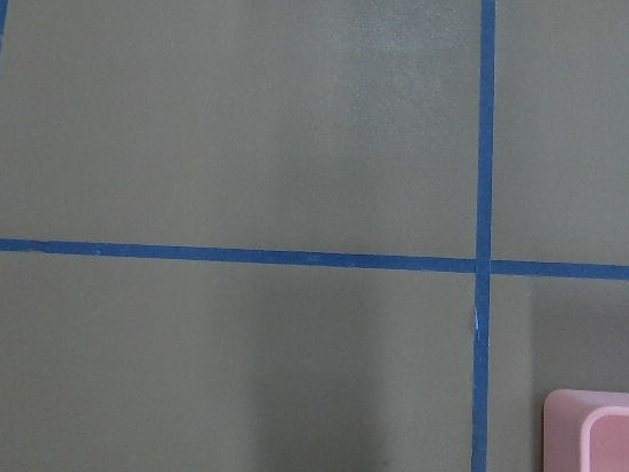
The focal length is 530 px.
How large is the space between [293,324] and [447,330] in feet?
0.364

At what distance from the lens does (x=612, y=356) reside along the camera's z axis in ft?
1.177

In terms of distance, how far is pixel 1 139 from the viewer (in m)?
0.442

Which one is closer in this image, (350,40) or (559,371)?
(559,371)

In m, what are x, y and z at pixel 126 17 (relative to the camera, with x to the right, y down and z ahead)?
(-0.154, -0.179, 0.437)

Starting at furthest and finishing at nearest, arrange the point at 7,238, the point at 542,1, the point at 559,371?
1. the point at 7,238
2. the point at 542,1
3. the point at 559,371

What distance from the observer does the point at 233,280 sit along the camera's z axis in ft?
1.319

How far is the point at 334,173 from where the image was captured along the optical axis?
1.310ft

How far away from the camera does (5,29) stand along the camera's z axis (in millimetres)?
452

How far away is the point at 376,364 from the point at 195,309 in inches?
5.52

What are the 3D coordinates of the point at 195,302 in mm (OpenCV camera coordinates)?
(-89, 50, 404)

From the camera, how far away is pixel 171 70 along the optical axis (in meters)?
0.426

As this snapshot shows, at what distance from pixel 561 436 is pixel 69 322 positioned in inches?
13.85

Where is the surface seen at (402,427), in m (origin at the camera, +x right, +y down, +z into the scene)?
(0.062, 0.134, 0.374)

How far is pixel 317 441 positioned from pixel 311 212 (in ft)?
0.539

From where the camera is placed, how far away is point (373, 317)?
1.261 ft

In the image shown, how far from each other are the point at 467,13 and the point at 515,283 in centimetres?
20.6

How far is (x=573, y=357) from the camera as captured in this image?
362 mm

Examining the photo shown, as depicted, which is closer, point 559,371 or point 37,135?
point 559,371

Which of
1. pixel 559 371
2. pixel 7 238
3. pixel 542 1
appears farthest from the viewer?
pixel 7 238

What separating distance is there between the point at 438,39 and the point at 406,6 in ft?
0.122

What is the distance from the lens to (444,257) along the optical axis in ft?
1.251
